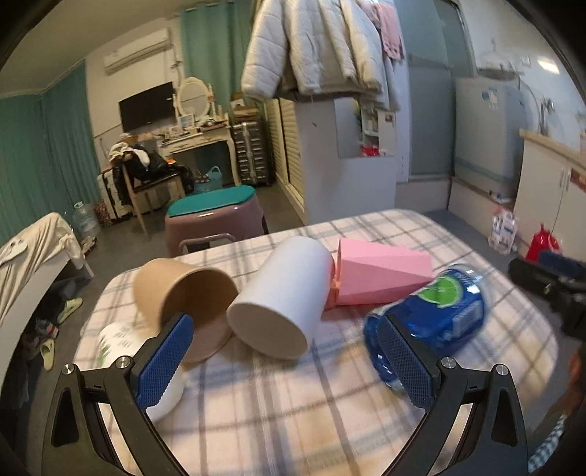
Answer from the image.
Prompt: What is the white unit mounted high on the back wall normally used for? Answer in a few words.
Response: Cooling the room's air

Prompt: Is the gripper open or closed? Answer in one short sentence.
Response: The gripper is open, with its two fingers spread apart.

Prompt: What's the camera's distance to the pink faceted cup @ (381, 272)?
Response: 0.183 metres

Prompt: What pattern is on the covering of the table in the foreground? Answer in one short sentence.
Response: It has a plaid pattern of crossing coloured stripes on a pale background.

Prompt: How far back from the lens is the white cup @ (282, 293)?
Response: 0.157 metres

